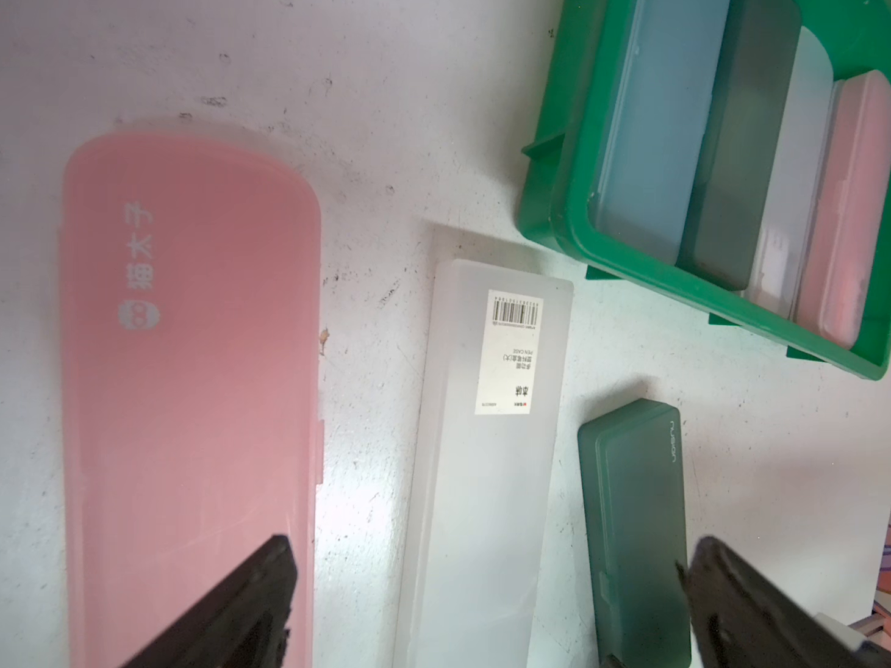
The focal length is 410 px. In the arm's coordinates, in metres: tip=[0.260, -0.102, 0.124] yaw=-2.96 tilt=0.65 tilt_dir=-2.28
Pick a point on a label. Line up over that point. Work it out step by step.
Label: at (514, 310)
Spot straight below the gripper: (367, 426)
Gap right in the image ≈ 0.063 m
Gap up in the image ≈ 0.050 m
Image right, in the arm's axes = (cos(yaw), sin(yaw)) = (cos(-2.96), sin(-2.96)) = (-0.984, -0.181)
Image up, in the arm's axes = (-sin(yaw), cos(yaw)) = (0.181, -0.984)
Move = gap right * image right + gap up * image up = 0.063 * (-0.984, -0.181) + 0.050 * (0.181, -0.984) = (-0.053, -0.061) m
New position = tip + move = (0.260, -0.102) + (-0.053, -0.061) = (0.207, -0.163) m
Distance to move = sqrt((-0.053)^2 + (-0.061)^2) = 0.081 m
Lined up already (within 0.02 m)? 0.081 >= 0.02, so no
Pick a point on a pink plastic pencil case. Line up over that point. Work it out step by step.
Pink plastic pencil case: at (193, 224)
Spot straight below the gripper: (367, 426)
Gap right in the image ≈ -0.061 m
Gap up in the image ≈ 0.080 m
Image right, in the arm's axes = (cos(yaw), sin(yaw)) = (cos(-2.96), sin(-2.96)) = (-0.984, -0.181)
Image up, in the arm's axes = (-sin(yaw), cos(yaw)) = (0.181, -0.984)
Move = gap right * image right + gap up * image up = -0.061 * (-0.984, -0.181) + 0.080 * (0.181, -0.984) = (0.075, -0.068) m
New position = tip + move = (0.260, -0.102) + (0.075, -0.068) = (0.335, -0.170) m
Distance to move = sqrt(0.075^2 + (-0.068)^2) = 0.101 m
Lined up already (within 0.02 m)? 0.101 >= 0.02, so no
